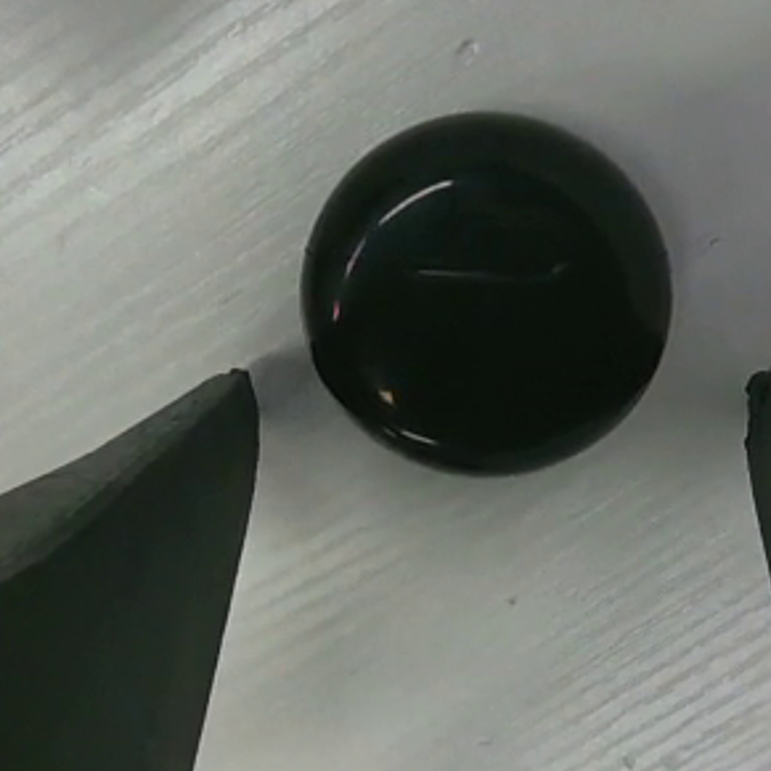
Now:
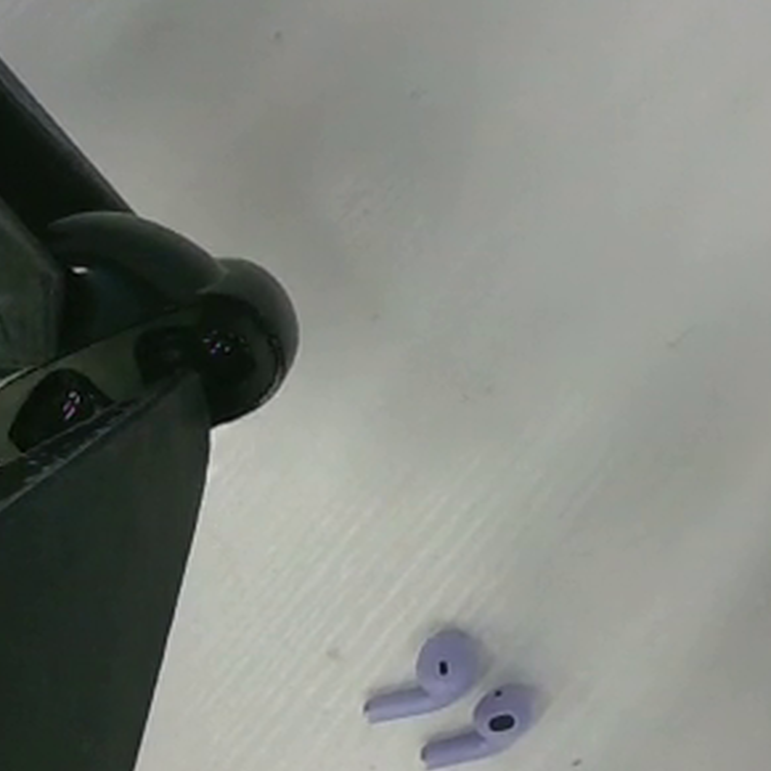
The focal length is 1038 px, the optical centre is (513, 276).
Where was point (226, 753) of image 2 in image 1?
out of view
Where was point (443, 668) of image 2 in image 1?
out of view
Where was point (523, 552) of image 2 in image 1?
out of view
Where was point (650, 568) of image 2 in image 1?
out of view
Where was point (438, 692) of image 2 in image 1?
out of view
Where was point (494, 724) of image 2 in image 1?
out of view
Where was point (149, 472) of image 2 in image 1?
on the gripper
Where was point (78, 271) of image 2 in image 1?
moved
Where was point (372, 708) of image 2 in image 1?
out of view
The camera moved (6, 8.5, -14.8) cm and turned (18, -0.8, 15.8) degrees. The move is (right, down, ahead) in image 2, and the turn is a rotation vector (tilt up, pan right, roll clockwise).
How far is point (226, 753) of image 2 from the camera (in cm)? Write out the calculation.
Match in image 1: out of view, so can't triangulate
Depth: about 27.2 cm
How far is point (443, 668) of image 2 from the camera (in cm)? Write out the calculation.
Match in image 1: out of view, so can't triangulate
Depth: about 26.7 cm
